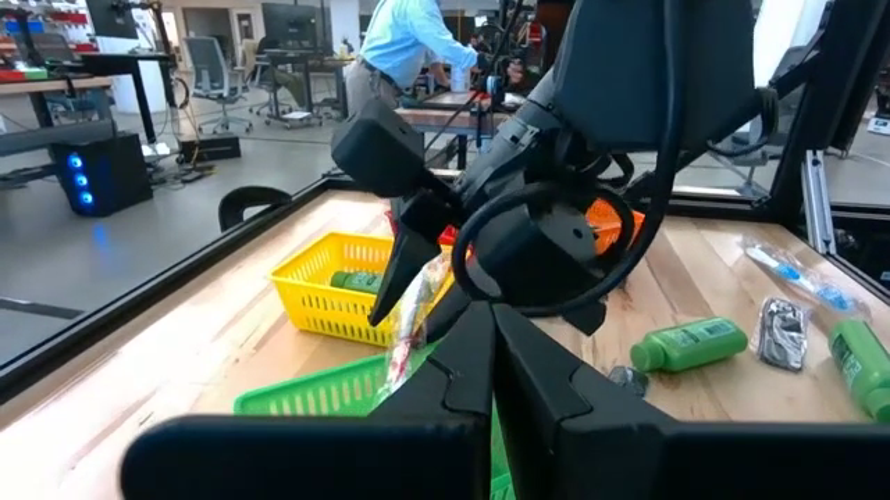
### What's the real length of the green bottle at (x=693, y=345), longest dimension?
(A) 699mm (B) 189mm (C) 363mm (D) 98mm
D

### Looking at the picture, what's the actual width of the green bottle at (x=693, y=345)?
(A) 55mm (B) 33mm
B

